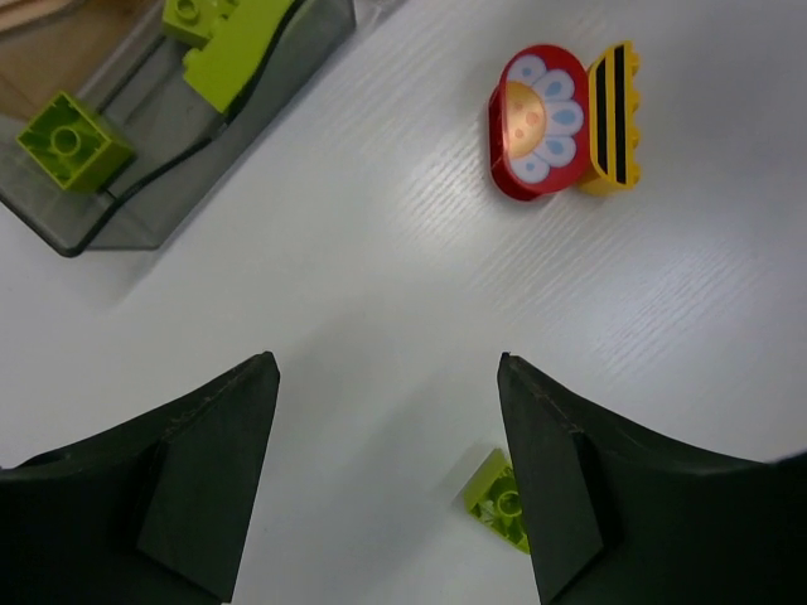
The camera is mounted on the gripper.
Which way would you flick the lime green lego at [220, 68], right or left from the camera's view, to widen its gap to the lime-green lego at [71, 141]?
Answer:
Right.
If the lime green lego at [220, 68] were shoved straight toward the lime-green lego at [71, 141], which way would it slide in the camera's view, left or right?
Answer:
Left.
